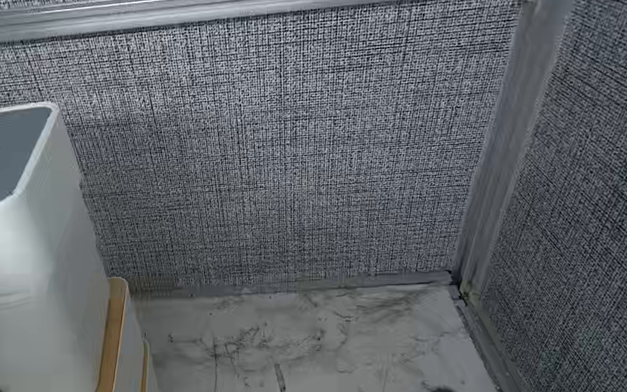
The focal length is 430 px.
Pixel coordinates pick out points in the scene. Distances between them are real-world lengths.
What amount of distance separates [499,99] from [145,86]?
46.0cm

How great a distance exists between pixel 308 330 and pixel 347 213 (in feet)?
0.627

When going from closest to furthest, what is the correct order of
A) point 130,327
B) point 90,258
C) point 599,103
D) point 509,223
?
point 90,258
point 130,327
point 599,103
point 509,223

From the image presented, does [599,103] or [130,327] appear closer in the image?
[130,327]

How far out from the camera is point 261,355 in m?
0.681

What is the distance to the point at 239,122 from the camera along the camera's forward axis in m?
0.584

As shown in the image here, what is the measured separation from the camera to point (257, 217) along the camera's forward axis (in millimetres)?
673

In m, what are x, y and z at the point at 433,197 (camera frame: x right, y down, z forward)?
(0.167, 0.000, 0.687)

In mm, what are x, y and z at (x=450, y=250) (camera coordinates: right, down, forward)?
(207, 79, 751)

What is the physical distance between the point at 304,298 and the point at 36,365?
0.538 m

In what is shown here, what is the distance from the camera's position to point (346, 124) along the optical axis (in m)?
0.605

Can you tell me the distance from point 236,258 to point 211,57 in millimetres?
320

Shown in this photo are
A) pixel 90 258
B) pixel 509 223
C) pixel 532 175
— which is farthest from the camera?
pixel 509 223

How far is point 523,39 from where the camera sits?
1.860ft

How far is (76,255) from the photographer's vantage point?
289mm

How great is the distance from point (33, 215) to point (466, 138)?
556 mm

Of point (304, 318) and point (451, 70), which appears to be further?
point (304, 318)

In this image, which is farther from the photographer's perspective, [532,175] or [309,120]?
[532,175]

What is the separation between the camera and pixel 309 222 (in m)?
0.690

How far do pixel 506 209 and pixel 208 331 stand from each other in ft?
1.636

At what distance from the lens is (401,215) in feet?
2.301

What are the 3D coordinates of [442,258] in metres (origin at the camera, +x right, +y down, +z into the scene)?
(0.197, 0.092, 0.759)

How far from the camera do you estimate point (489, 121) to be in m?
0.627
